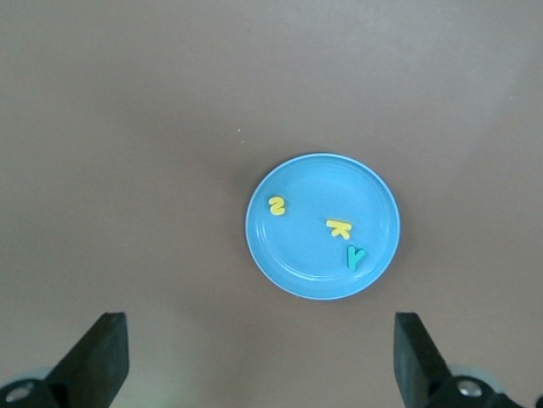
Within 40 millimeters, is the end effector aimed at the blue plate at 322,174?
nope
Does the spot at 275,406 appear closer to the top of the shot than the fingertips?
Nope.
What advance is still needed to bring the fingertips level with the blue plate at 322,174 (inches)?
Still 16.8 inches.
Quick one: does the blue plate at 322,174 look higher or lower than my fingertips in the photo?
The blue plate at 322,174 is higher in the photo.
